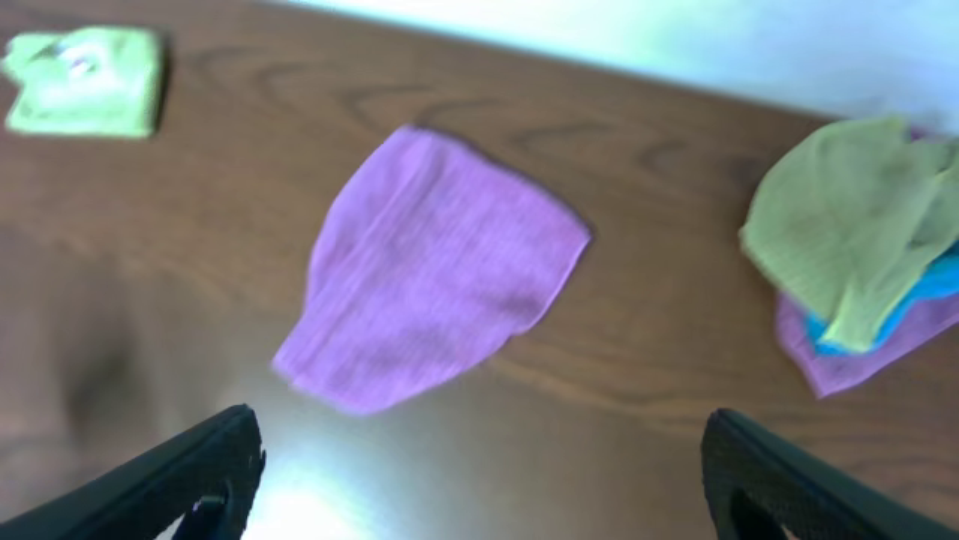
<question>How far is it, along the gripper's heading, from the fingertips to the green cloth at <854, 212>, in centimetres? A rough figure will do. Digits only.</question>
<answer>30</answer>
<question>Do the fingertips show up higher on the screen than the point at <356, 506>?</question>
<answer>yes</answer>
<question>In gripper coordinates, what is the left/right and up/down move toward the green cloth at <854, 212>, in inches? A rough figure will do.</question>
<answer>12 to the right; 2 down</answer>
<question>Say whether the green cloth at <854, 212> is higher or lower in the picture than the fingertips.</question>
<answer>higher</answer>
